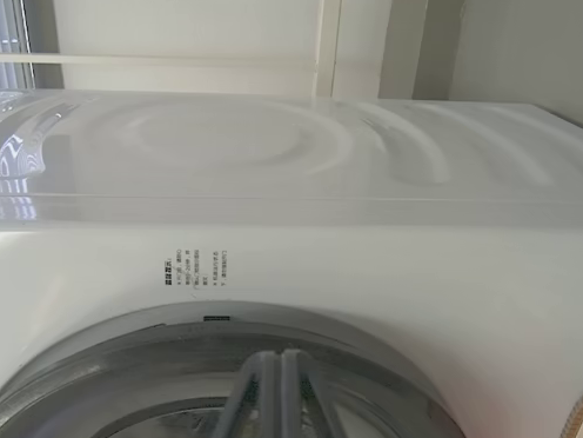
> Determine whether point [415, 167] or point [287, 33] is closer to the camera.
point [415, 167]
> Determine whether point [442, 179] or point [336, 41] is closer to the camera.
point [442, 179]
> Determine whether point [34, 426] or point [122, 160] is closer to the camera.
point [34, 426]
> Find the depth of point [243, 216].
40.0 centimeters
> Using depth, how far is point [442, 179] from point [34, 426]?
37.5 centimeters
> Measure how far point [287, 33] and point [415, 167] are from each other.
64.8 centimeters
